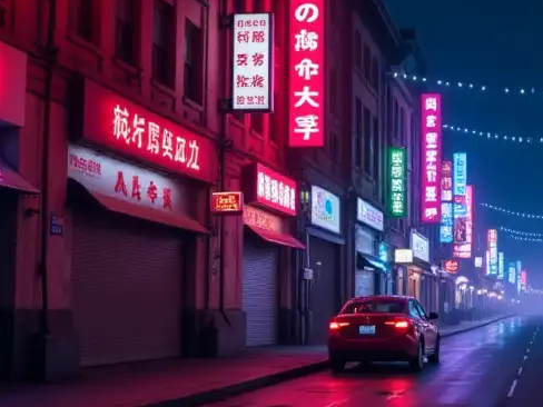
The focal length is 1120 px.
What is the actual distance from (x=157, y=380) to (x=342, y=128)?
25815 millimetres

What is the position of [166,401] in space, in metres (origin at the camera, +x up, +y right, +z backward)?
(-2.77, -1.42, -16.12)

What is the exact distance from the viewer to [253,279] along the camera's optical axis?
3301 cm

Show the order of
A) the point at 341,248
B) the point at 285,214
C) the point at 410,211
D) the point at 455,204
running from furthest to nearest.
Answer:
the point at 455,204 → the point at 410,211 → the point at 341,248 → the point at 285,214

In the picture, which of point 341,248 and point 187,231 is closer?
point 187,231

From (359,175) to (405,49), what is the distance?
1505 centimetres

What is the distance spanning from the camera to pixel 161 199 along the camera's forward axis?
25855 millimetres

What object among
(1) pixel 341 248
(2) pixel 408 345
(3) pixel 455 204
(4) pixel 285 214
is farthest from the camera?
(3) pixel 455 204

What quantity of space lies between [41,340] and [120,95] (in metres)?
5.58

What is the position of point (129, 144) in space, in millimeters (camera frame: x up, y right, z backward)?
(1173, -2724, -22932)

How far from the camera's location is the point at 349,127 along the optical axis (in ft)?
149

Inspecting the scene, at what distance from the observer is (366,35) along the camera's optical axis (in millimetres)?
49465

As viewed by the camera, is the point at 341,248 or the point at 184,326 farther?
the point at 341,248

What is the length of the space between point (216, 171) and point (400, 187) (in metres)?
26.8

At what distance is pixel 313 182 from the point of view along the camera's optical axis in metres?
38.4

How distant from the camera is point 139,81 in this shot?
2442cm

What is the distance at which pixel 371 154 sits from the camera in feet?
168

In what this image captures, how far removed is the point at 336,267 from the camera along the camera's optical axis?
146 feet

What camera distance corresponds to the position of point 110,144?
22.1 meters

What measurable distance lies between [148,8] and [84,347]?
294 inches

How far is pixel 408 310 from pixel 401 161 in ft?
94.5

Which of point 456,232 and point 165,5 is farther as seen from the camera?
point 456,232

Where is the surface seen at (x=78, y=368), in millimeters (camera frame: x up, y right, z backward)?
(-2927, -3339, -20761)
